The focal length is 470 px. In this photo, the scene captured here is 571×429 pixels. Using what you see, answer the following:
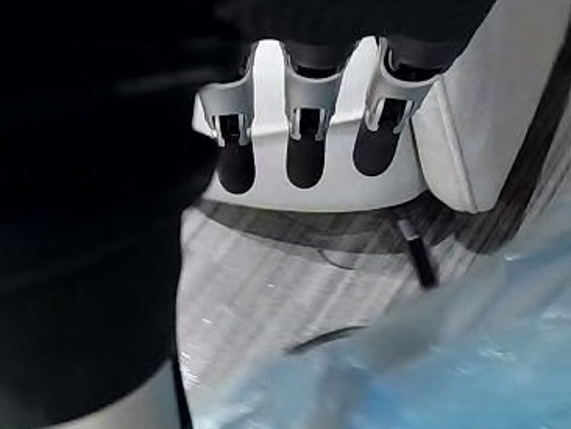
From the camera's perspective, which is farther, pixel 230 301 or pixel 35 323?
pixel 230 301

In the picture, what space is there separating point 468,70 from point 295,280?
1.233ft

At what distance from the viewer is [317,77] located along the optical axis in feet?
0.408

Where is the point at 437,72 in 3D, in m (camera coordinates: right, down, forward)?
(0.037, -0.035, 0.116)

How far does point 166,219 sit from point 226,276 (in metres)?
0.692

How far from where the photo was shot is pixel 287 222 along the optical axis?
0.759 m

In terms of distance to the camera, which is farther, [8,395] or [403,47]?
[403,47]

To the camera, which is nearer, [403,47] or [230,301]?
[403,47]

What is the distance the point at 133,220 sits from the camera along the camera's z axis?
0.056 m

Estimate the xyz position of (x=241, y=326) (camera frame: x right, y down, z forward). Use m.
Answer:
(-0.065, 0.163, 0.676)

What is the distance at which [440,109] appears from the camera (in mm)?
411

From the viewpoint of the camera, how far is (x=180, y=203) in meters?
0.062

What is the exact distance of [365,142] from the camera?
153 mm

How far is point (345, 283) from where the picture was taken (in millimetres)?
656

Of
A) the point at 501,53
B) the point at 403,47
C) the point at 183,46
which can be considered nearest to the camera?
the point at 183,46

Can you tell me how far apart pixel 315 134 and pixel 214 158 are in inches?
3.56

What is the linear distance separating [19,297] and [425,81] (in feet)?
0.348

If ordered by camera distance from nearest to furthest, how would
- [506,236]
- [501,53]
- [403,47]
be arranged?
[403,47] → [501,53] → [506,236]

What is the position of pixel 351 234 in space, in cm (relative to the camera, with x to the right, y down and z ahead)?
(9.8, 3.1, 69.9)

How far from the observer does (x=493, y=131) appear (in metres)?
0.511

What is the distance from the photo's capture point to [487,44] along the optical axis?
0.450 m

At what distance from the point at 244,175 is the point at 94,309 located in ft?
0.395

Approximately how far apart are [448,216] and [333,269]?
177 mm
